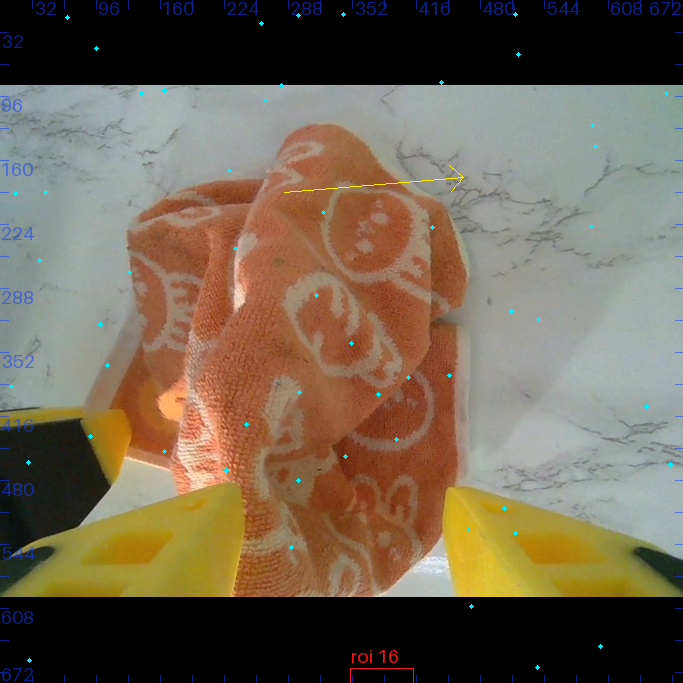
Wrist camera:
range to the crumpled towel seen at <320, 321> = 13.6 cm
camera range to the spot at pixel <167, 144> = 23.7 cm
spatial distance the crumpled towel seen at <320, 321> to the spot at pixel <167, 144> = 17.4 cm
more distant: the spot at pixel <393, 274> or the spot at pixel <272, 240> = The spot at pixel <393, 274>
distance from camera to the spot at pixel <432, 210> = 17.3 cm
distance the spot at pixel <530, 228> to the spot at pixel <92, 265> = 24.3 cm
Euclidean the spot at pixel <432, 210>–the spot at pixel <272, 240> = 7.3 cm
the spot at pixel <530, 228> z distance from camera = 19.0 cm
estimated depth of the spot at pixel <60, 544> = 6.6 cm
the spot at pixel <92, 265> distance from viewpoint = 24.9 cm
